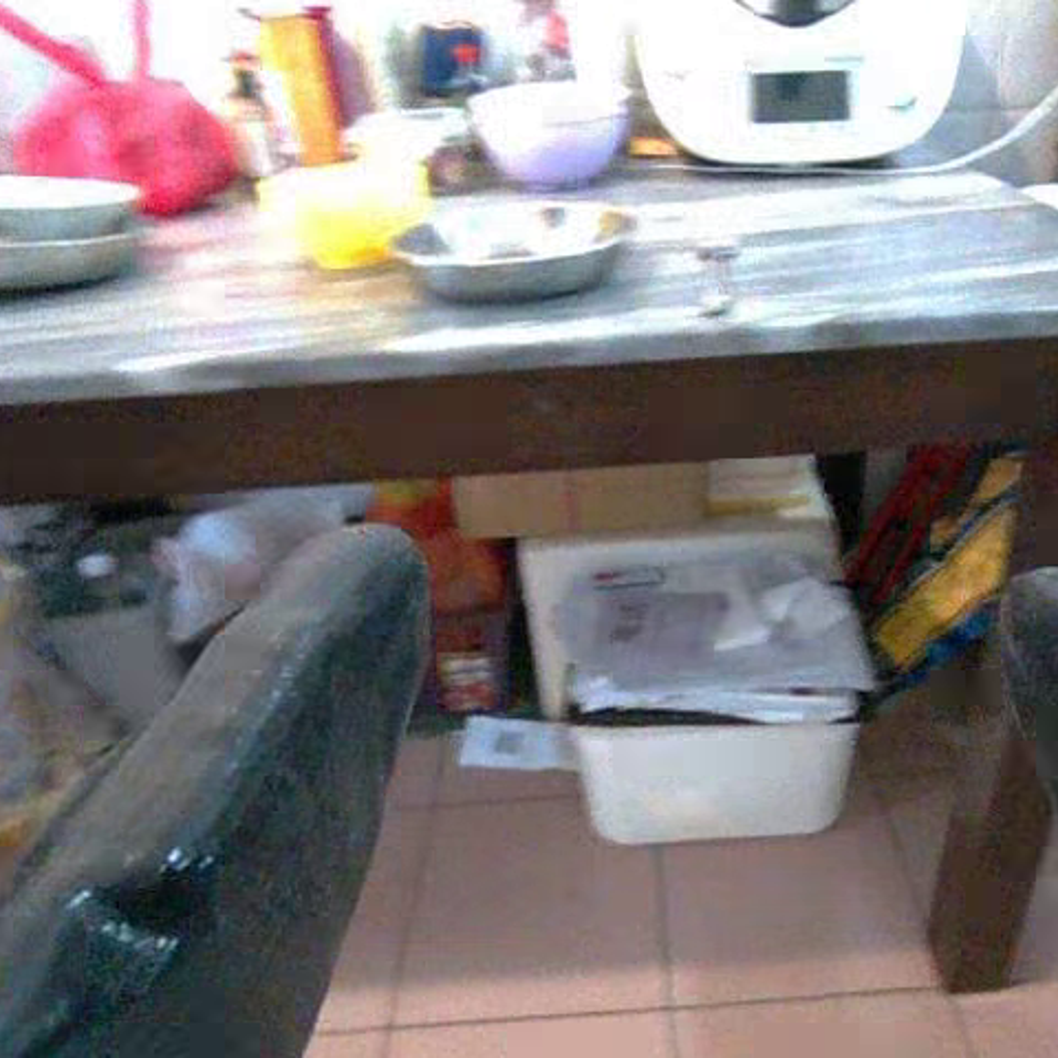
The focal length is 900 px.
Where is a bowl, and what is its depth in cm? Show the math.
Pixel: (552, 133)
Endpoints: (479, 135), (624, 135)
Size in pixels = 624 − 479 = 145 px
Real size ≈ 13.0 cm
Depth = focal length × real size ÷ size in pixels = 900 × 13.0 ÷ 145 = 80.7 cm
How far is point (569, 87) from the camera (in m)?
0.847
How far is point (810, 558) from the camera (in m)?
1.037
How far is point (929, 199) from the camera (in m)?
0.718
